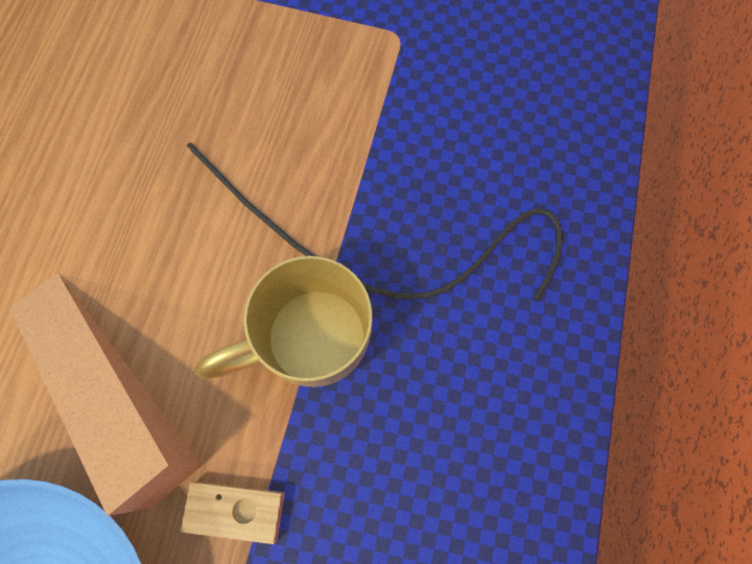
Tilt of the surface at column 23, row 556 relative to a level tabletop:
29 deg
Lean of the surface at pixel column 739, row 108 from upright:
0 deg
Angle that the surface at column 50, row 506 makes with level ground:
44 deg
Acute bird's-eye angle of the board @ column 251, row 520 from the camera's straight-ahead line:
83 deg
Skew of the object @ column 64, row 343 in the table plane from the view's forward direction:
41 deg
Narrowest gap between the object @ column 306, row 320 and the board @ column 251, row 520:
0.068 m
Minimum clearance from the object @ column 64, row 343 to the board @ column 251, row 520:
0.006 m
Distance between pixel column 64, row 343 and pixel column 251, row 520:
0.175 m
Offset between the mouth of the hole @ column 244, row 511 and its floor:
0.006 m
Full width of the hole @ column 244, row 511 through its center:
0.016 m
